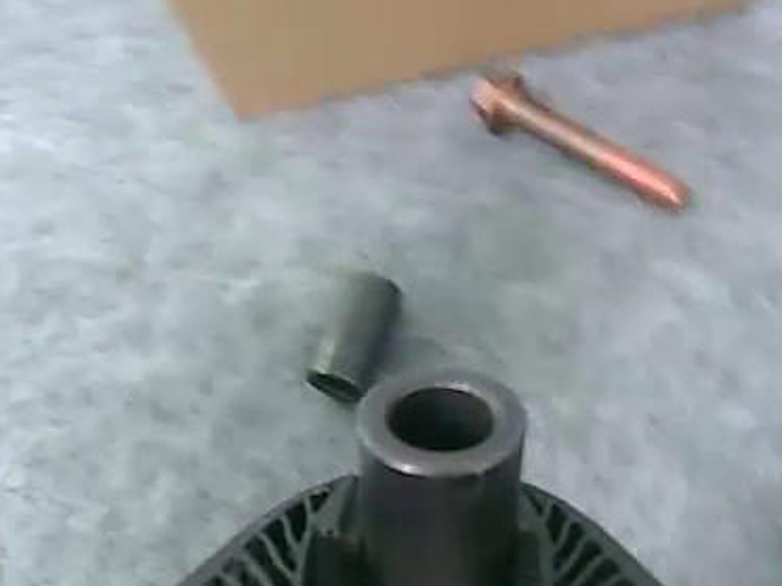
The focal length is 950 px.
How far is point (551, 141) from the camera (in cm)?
29.9
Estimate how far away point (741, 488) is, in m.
0.243
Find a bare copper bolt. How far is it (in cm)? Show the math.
Location: (503, 103)
Opposite edges: (477, 85), (663, 207)
Span in pixels = √((663 − 477)² + (207 − 85)²) = 222 px
True span ≈ 7.2 cm
Distance = focal length × true span ÷ span in pixels = 950 × 7.2 ÷ 222 = 30.8 cm
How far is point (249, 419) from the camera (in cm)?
27.5
